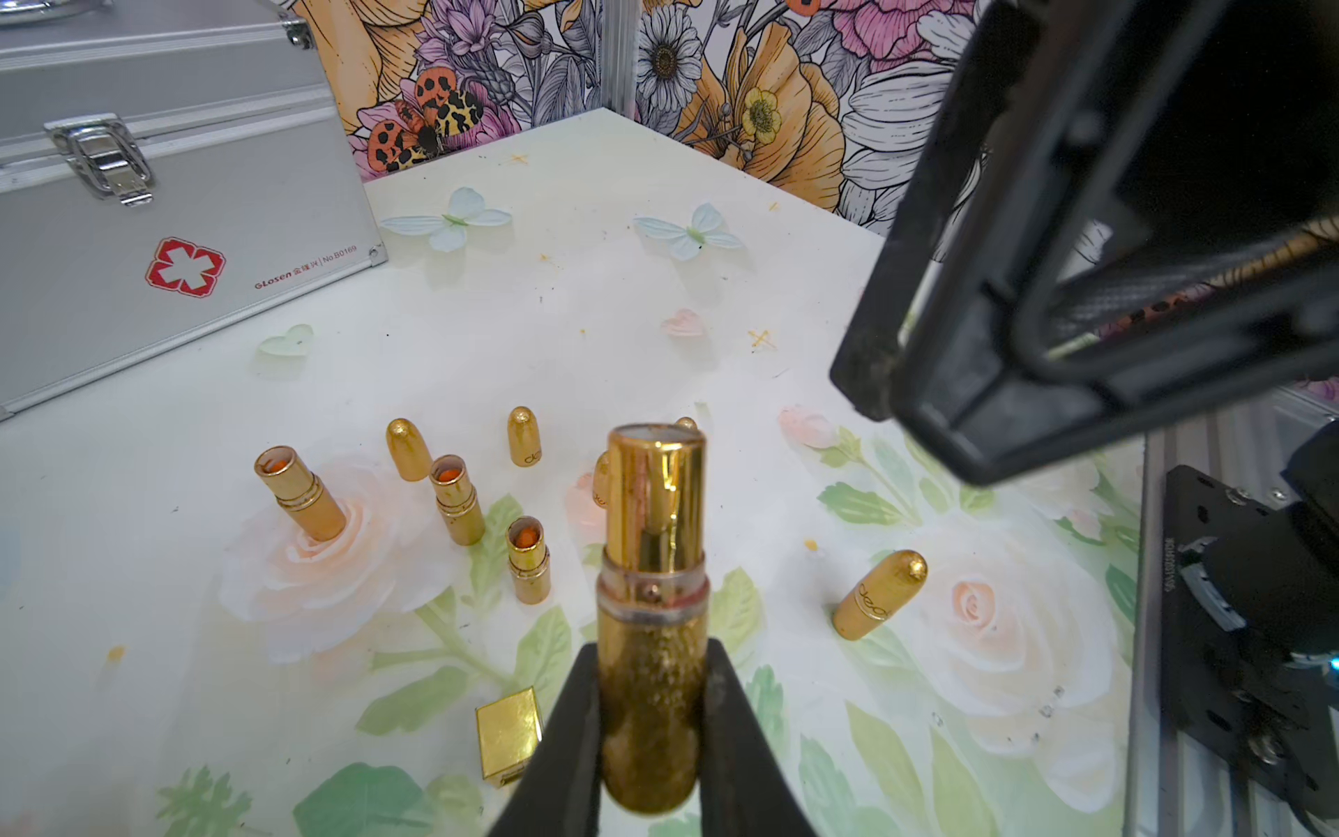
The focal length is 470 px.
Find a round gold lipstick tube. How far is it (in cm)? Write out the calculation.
Position in the image: (652, 506)
Opposite edges: (597, 619), (706, 619)
Size in the image = 706 − 597 = 109 px
Real size ≈ 1.9 cm
Distance = focal length × real size / size in the image = 470 × 1.9 / 109 = 8.2 cm
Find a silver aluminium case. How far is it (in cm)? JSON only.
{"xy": [181, 240], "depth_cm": 30.3}
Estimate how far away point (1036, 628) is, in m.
0.273
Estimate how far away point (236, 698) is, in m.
0.212
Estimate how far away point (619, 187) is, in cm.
55.6
